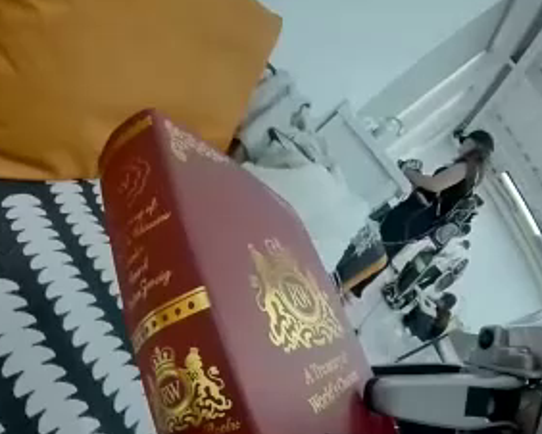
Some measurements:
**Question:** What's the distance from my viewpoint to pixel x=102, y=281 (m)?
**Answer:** 0.269 meters

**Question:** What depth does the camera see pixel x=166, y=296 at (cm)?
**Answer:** 8.9 centimeters

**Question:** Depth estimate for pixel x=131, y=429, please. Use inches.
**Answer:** 7.2 inches

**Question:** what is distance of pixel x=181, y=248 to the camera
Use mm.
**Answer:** 95 millimeters

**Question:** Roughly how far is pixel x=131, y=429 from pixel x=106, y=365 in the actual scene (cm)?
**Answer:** 6.1 centimeters

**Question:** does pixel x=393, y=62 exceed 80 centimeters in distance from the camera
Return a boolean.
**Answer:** True

